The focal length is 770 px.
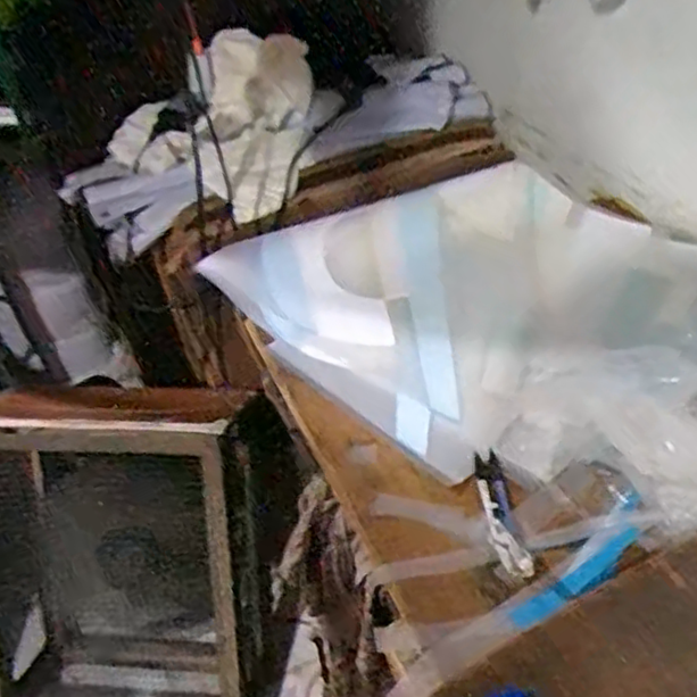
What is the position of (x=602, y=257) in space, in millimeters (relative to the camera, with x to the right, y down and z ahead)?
(368, -132, 1125)

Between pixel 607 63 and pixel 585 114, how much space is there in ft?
0.295

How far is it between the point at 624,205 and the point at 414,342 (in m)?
0.423

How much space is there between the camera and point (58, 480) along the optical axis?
4.280 ft

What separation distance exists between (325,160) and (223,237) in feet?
0.740

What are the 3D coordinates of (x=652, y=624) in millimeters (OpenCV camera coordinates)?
(262, 238, 667)

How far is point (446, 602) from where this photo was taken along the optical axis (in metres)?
0.751

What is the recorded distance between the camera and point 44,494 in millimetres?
1325

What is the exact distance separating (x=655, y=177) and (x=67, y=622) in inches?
51.81

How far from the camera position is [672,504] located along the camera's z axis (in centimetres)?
79.1

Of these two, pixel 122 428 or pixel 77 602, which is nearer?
pixel 122 428

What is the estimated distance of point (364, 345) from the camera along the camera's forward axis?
99.6cm

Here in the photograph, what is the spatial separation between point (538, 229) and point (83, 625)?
1.124 m

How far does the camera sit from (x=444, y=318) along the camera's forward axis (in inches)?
40.84

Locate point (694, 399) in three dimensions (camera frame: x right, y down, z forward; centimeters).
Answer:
(38.7, 5.7, 86.9)

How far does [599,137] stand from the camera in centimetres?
123.2

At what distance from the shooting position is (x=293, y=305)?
1026mm

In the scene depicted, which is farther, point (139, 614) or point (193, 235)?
point (139, 614)

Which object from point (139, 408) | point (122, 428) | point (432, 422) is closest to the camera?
point (432, 422)

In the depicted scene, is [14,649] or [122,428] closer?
[122,428]

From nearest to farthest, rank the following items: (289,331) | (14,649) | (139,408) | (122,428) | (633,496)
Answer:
1. (633,496)
2. (289,331)
3. (122,428)
4. (139,408)
5. (14,649)

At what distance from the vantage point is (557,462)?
849 millimetres

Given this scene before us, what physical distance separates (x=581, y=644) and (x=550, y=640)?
0.084 ft
